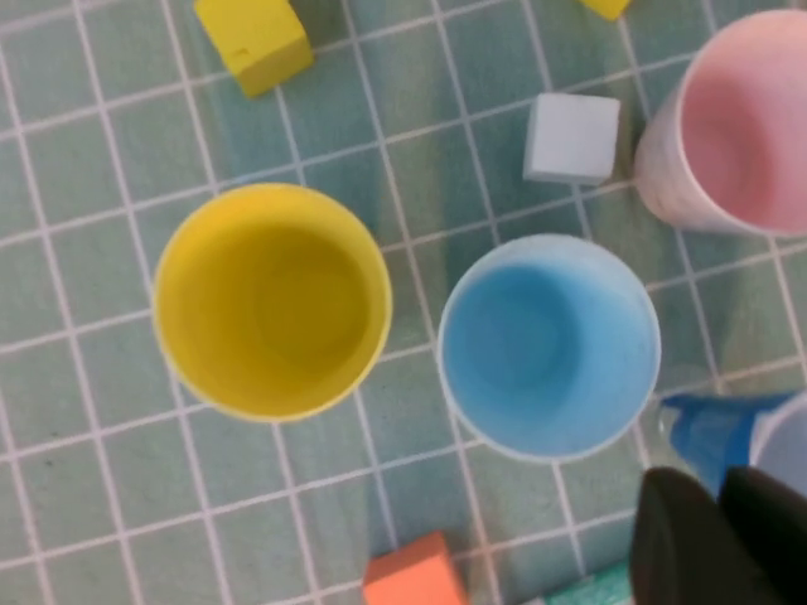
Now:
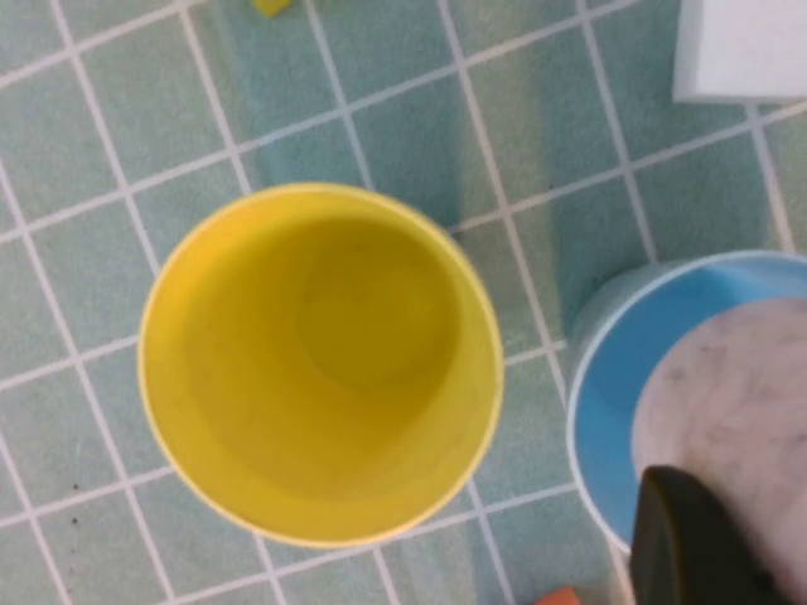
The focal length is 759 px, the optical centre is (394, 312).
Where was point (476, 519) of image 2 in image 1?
[372, 474]
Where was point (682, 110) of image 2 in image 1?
[529, 185]
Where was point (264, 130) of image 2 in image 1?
[238, 173]
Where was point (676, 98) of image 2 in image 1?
[524, 176]
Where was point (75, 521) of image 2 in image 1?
[49, 463]
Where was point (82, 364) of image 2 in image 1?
[75, 336]
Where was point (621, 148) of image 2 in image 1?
[488, 206]
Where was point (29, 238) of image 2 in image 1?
[48, 237]
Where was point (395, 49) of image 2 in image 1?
[337, 127]
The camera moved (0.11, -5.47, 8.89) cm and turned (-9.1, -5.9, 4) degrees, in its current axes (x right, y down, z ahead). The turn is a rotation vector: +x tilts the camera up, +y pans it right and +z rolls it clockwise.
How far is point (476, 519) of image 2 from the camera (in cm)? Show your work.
Match in image 1: (372, 474)
Lens distortion: small
Corrected for the turn = (372, 474) rotated by (9.1, 5.9, -4) degrees = (457, 350)
Parallax in y = 350 - 519 = -169 px
Pixels from centre = 350 - 312 = 38 px
Depth = (focal length * move down - pixels from centre * move ahead) / parallax = (759 * (-5.47) - 38 * 8.89) / (-169) = (-4151.73 - 337.82) / (-169) = -4489.55 / (-169) = 26.6 cm
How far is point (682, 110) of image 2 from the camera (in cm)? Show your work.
Match in image 1: (529, 185)
Lens distortion: small
Corrected for the turn = (529, 185) rotated by (9.1, 5.9, -4) degrees = (605, 39)
Parallax in x = 605 - 682 = -77 px
Pixels from centre = 605 - 394 = 211 px
Depth = (focal length * move right - pixels from centre * move ahead) / parallax = (759 * 0.11 - 211 * 8.89) / (-77) = (83.49 - 1875.79) / (-77) = -1792.3 / (-77) = 23.3 cm
